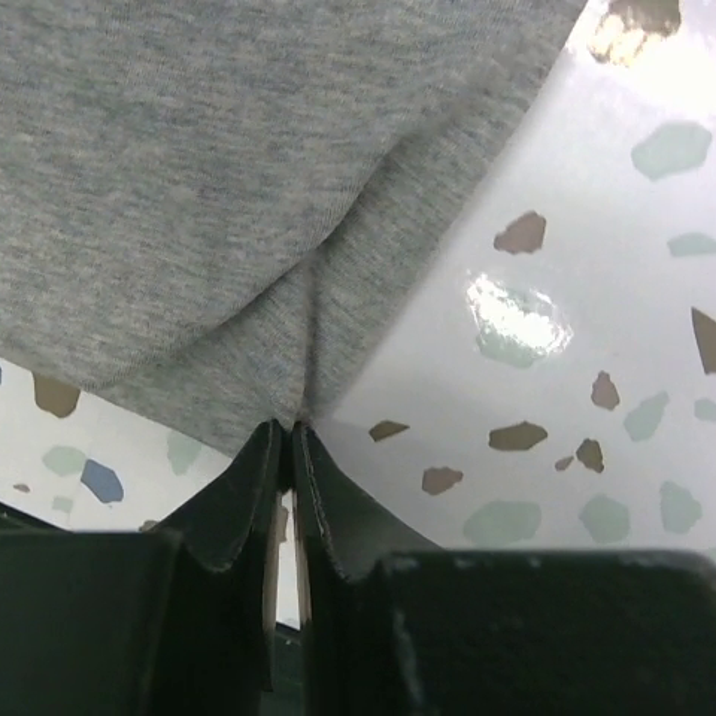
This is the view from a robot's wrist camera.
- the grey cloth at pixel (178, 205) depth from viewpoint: 0.132 m
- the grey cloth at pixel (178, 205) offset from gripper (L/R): 0.024 m to the left
